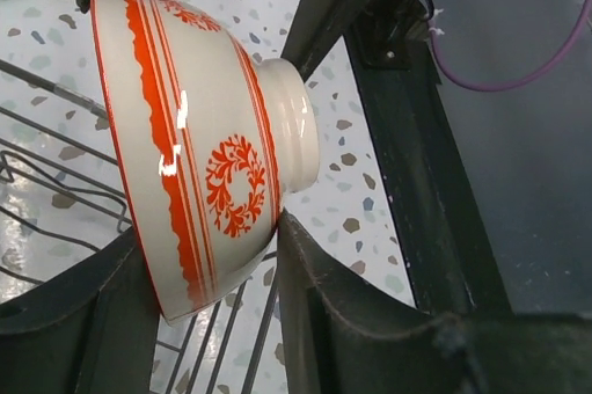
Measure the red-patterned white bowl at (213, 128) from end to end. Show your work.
True size ≈ 8.4 cm
Endpoints: (183, 3), (249, 275)
Size in the image = √((249 − 183)² + (275 − 3)²) = 280 px
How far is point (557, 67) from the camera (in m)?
0.678
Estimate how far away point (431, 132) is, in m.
0.520
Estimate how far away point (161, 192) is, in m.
0.108
